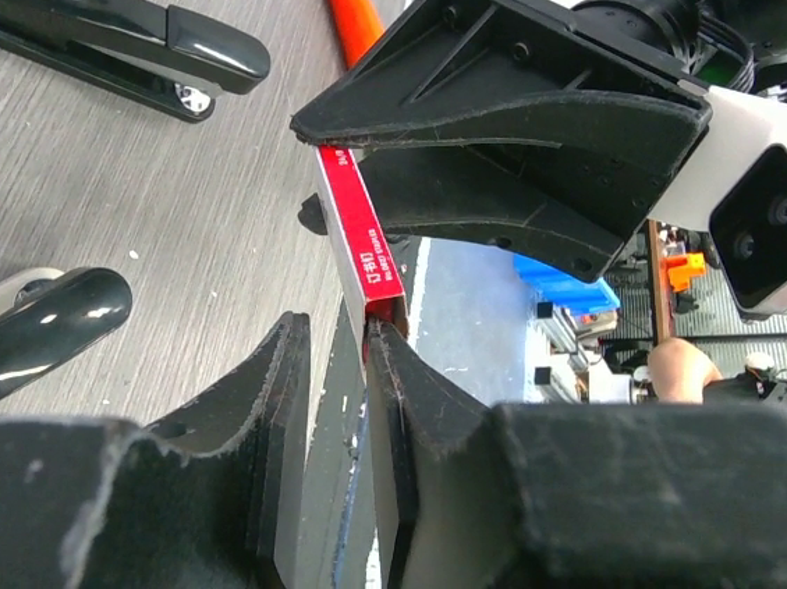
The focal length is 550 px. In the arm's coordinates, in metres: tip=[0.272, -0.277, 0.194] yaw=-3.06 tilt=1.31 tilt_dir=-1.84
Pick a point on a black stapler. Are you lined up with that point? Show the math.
Black stapler: at (172, 59)
Where the gripper would land if lowered straight down: (335, 324)
Gap right in the image: about 0.028 m, after correcting for the viewing angle (in raw pixels, the point is left of the landing spot)
Gap up in the image: about 0.153 m
Image right, in the arm's axes = (cos(yaw), sin(yaw)) = (cos(-3.06), sin(-3.06)) = (-0.997, -0.082)
Image up, in the arm's axes = (-sin(yaw), cos(yaw)) = (0.082, -0.997)
Move = gap right * image right + gap up * image up = 0.028 * (-0.997, -0.082) + 0.153 * (0.082, -0.997) = (-0.015, -0.155) m
New position = tip + move = (0.272, -0.277) + (-0.015, -0.155) = (0.257, -0.432) m
Length of the move = sqrt((-0.015)^2 + (-0.155)^2) = 0.156 m
Lined up (within 0.02 m)? 0.156 >= 0.02, so no
